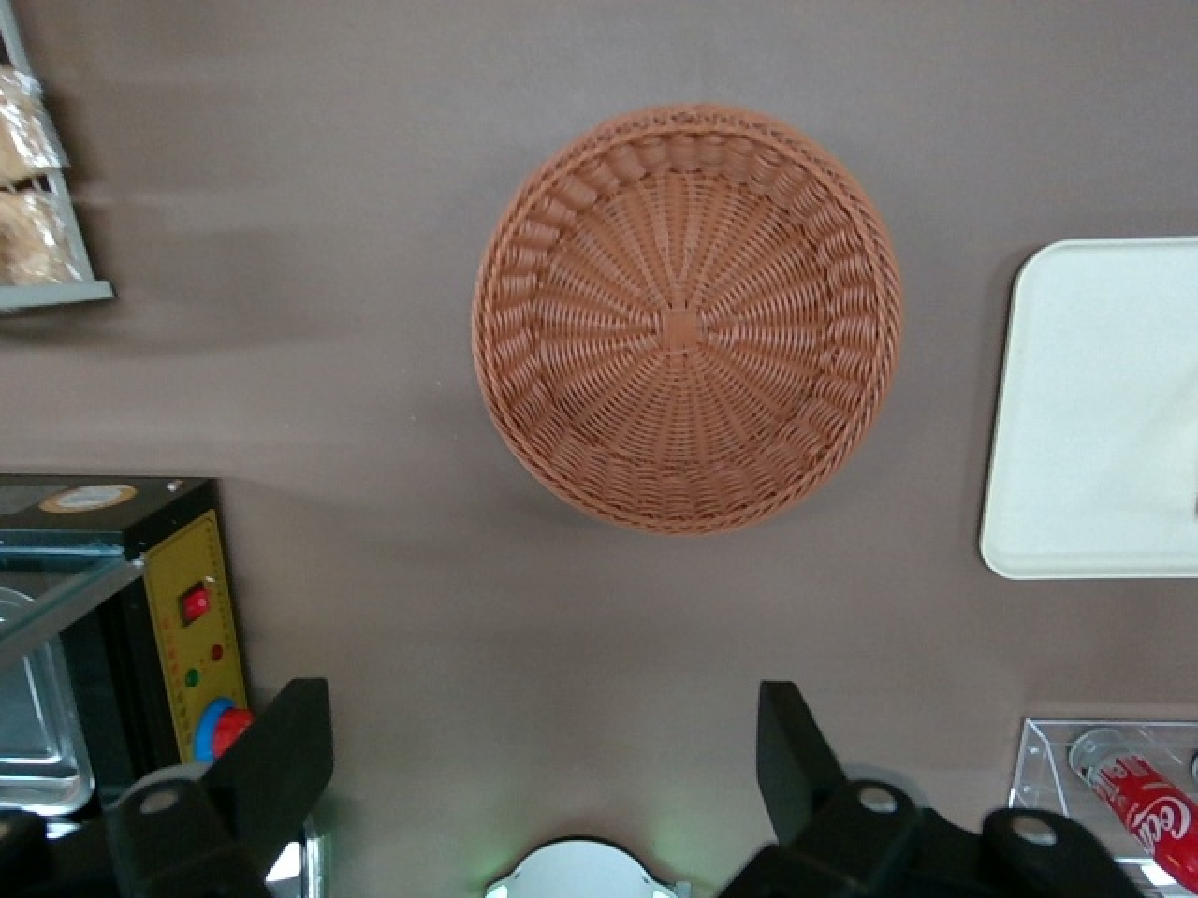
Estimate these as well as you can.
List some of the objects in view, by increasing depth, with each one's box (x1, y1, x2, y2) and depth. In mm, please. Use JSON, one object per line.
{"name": "black and yellow oven", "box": [0, 475, 249, 819], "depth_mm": 501}
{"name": "gray rack", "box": [0, 0, 114, 312], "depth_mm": 530}
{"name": "round wicker basket", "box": [474, 105, 900, 533], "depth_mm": 531}
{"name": "red Coca-Cola can", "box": [1069, 728, 1198, 892], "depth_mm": 545}
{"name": "clear plastic holder", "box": [0, 586, 94, 816], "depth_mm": 562}
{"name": "white rectangular tray", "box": [981, 238, 1198, 578], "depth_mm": 564}
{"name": "clear plastic holder", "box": [1009, 718, 1198, 898], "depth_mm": 648}

